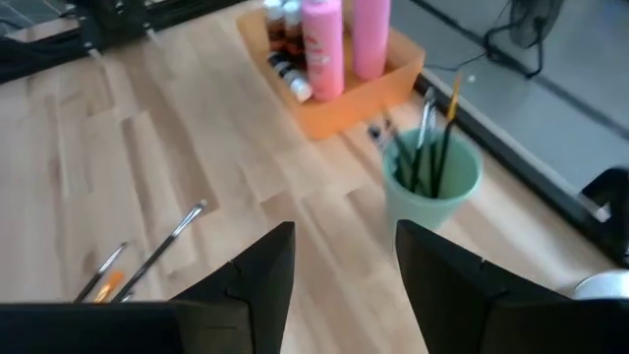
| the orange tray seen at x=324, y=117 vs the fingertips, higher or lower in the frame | higher |
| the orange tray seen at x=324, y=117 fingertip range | 30.3 centimetres |
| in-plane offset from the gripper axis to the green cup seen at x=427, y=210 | 7.7 centimetres right; 6.3 centimetres down |
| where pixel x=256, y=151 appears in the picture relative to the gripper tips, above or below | above |
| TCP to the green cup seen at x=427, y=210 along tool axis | 14.0 centimetres |
